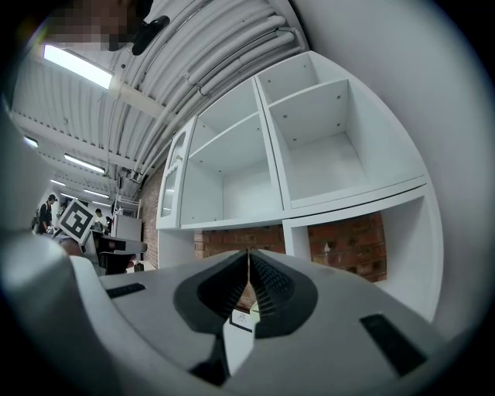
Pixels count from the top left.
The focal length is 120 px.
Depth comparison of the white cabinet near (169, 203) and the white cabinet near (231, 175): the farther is the white cabinet near (231, 175).
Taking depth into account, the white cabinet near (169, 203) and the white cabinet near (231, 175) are 36.3 cm apart.
